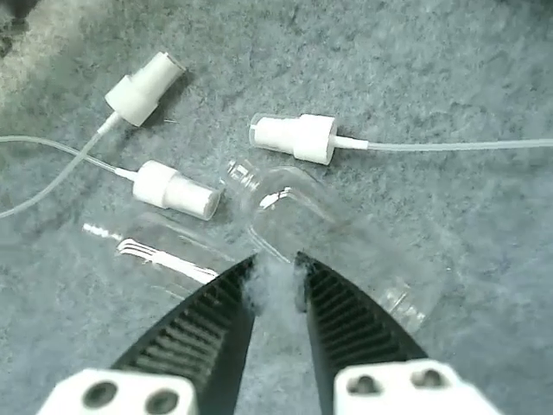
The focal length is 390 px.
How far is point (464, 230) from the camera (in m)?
0.194
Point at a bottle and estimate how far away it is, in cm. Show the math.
Position in the image: (292, 215)
Endpoints: (223, 176), (438, 298)
Size in pixels = sqrt((438 - 223)**2 + (298 - 176)**2) = 247 px
Real size ~ 12.9 cm
Depth = focal length * real size / size in pixels = 390 * 12.9 / 247 = 20.4 cm
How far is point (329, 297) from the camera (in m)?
0.110
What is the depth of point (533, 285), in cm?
19.1
